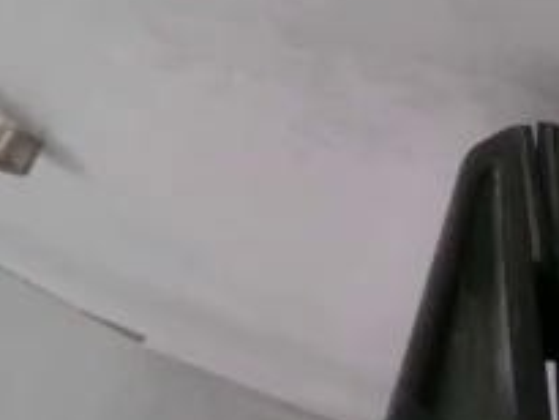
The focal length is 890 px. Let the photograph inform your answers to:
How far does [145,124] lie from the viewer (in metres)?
0.222

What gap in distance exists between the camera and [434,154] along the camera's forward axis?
0.524ft

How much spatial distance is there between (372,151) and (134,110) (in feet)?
0.220

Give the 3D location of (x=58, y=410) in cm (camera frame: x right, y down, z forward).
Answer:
(-23.5, 22.0, 106.0)

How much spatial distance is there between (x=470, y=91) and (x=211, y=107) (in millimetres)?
73

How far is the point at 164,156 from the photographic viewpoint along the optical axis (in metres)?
0.242

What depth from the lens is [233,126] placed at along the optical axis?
19.7cm

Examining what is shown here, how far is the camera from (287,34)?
146 millimetres

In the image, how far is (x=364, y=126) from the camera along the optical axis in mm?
165

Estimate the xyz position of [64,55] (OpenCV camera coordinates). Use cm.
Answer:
(-4.5, -3.3, 20.6)

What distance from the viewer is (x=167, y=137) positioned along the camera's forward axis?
22.6 centimetres

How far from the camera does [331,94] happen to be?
159 mm

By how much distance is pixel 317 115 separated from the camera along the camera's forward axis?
171mm

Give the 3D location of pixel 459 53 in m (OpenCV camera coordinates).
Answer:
(0.025, -0.022, 0.124)
